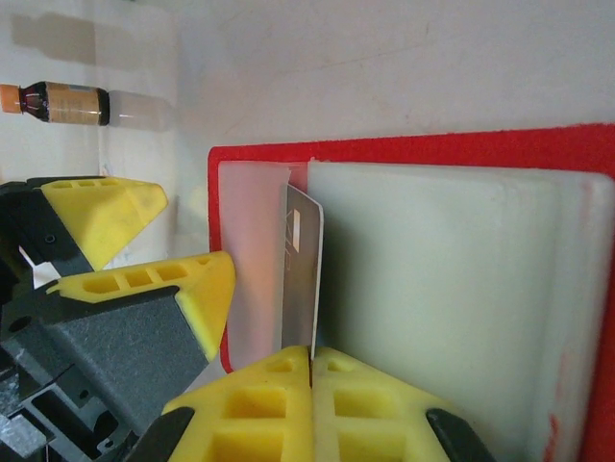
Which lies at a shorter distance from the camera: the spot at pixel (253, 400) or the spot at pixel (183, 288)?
I'd say the spot at pixel (253, 400).

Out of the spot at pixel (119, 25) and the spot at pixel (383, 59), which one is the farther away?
The spot at pixel (119, 25) sits farther back.

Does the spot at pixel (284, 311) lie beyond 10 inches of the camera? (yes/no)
No

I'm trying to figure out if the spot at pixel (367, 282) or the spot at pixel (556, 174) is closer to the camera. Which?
The nearer one is the spot at pixel (556, 174).

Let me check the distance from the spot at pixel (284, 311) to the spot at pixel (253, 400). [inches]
Just about 2.0 inches.

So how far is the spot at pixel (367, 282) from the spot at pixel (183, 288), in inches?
Roughly 2.6 inches in a straight line.

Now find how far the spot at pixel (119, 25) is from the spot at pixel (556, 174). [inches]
That's roughly 16.6 inches.

